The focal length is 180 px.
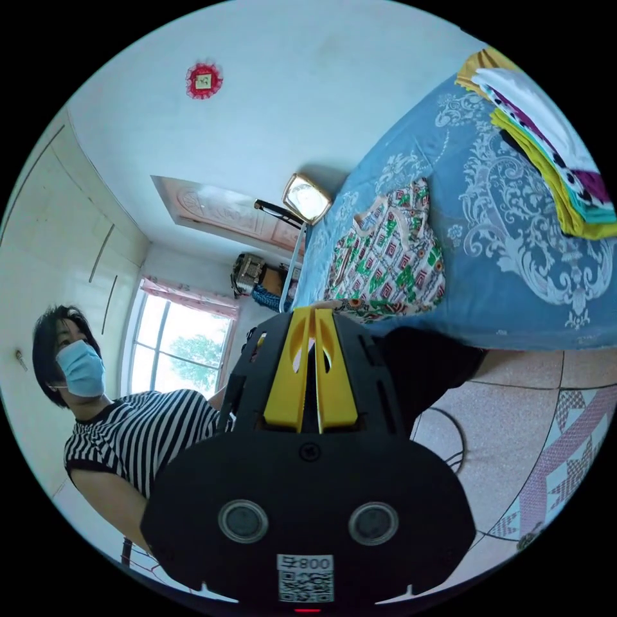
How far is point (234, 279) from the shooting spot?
9.314 feet

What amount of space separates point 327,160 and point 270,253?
74.92 inches

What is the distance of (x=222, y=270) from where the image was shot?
3.384 m

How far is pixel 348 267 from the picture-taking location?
77.8cm

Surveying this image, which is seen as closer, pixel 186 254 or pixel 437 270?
pixel 437 270

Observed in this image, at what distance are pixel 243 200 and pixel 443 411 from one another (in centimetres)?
248.4

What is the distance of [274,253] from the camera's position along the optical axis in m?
2.707

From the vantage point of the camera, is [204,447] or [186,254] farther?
[186,254]

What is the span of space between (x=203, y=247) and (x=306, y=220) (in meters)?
2.365

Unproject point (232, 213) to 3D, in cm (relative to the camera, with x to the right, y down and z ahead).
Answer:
(-101.7, -127.5, 198.6)

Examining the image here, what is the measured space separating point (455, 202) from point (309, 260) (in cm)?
117.9

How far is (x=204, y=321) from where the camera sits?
3.407 metres

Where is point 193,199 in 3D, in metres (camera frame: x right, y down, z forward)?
(-1.506, -1.434, 1.718)

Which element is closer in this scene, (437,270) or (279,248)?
(437,270)

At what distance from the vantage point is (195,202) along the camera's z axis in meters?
1.769

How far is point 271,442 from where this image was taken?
0.152 ft

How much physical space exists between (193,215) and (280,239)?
4.574 feet

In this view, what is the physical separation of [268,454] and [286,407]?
0.068ft

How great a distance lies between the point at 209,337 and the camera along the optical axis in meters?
3.449

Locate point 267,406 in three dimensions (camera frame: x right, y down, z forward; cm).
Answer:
(-1.7, 3.6, 6.2)

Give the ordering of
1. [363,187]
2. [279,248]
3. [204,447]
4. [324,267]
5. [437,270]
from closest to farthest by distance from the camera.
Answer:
[204,447] < [437,270] < [363,187] < [324,267] < [279,248]

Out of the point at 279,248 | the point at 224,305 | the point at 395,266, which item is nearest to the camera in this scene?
the point at 395,266

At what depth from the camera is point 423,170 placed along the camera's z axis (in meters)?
0.427
